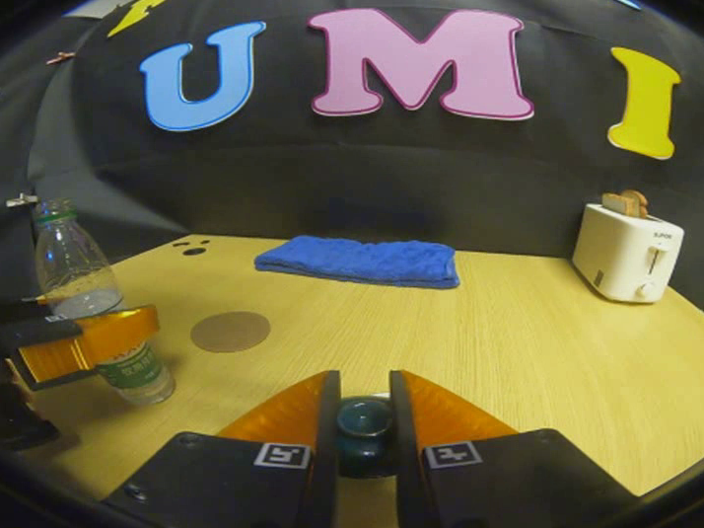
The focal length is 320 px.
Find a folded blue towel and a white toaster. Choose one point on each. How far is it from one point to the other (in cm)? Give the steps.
Folded blue towel: pixel (358, 260), depth ≈ 57.6 cm
White toaster: pixel (625, 264), depth ≈ 37.3 cm
Offset across the image ≈ 42.4 cm
Depth offset = 57.6 - 37.3 = 20.3 cm
Distance = √(offset across the image² + depth offset²) = √(42.4² + 20.3²) = 47.0 cm
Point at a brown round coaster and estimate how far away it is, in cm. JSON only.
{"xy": [229, 331], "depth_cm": 37.1}
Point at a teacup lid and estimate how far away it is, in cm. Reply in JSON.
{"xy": [365, 425], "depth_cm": 10.4}
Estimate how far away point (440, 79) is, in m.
0.457
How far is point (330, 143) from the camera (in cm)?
56.5
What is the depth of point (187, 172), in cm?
64.9
